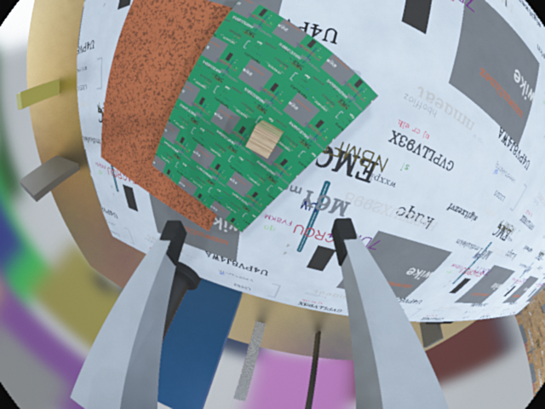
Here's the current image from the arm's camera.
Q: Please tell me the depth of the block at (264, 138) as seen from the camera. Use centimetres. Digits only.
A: 17.8
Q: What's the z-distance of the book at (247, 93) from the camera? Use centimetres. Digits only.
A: 17.8
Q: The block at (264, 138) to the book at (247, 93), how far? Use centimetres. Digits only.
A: 5.3
